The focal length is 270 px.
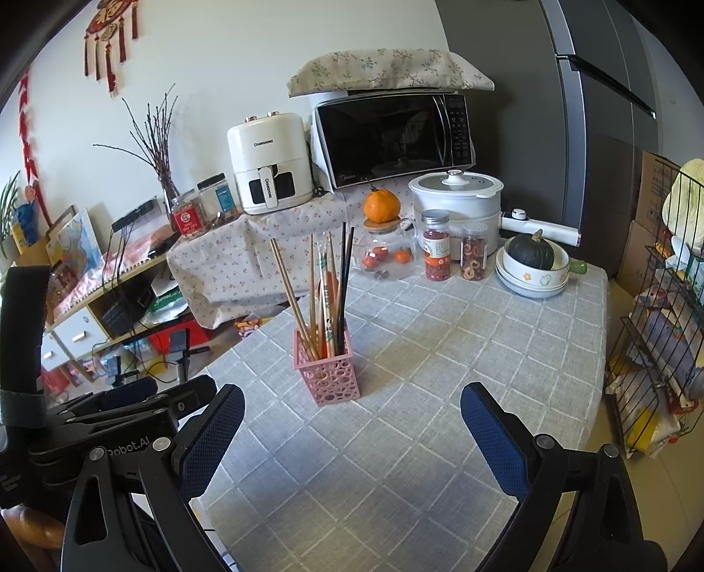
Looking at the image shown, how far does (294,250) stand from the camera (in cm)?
79.8

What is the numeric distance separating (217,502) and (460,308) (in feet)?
1.718

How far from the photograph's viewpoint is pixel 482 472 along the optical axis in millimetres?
259

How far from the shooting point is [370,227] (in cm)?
55.7

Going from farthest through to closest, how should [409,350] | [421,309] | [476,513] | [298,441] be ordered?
1. [421,309]
2. [409,350]
3. [298,441]
4. [476,513]

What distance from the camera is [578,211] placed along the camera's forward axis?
0.526 metres

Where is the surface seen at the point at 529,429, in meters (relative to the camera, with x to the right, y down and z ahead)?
(0.233, 0.159, 0.281)

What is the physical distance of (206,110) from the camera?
677mm

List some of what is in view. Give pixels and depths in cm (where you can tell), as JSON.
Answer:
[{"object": "dark squash", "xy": [530, 264], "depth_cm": 42.8}, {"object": "wire rack", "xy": [660, 330]}, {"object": "white cooker", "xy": [456, 193], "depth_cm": 49.3}]

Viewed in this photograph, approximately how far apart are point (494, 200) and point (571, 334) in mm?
321

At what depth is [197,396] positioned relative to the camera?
0.447ft

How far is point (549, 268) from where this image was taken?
42.0cm

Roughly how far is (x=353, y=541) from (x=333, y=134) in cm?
80.1

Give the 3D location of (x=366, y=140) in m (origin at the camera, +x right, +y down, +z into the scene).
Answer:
(0.033, -0.450, 0.621)

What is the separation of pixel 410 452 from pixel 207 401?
258 millimetres

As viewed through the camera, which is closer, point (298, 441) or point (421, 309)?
point (298, 441)

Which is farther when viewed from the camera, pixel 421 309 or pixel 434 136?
pixel 434 136

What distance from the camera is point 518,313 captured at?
0.445m
